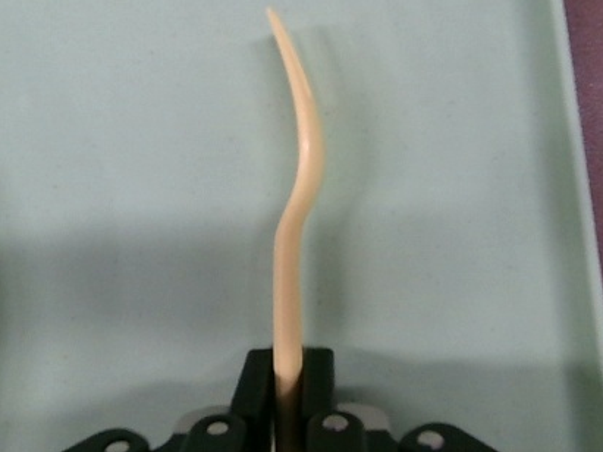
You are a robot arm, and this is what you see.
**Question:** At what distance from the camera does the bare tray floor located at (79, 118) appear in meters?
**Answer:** 0.17 m

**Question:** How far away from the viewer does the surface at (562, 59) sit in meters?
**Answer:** 0.13 m

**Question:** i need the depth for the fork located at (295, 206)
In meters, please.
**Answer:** 0.15 m

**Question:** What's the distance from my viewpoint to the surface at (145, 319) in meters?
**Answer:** 0.17 m

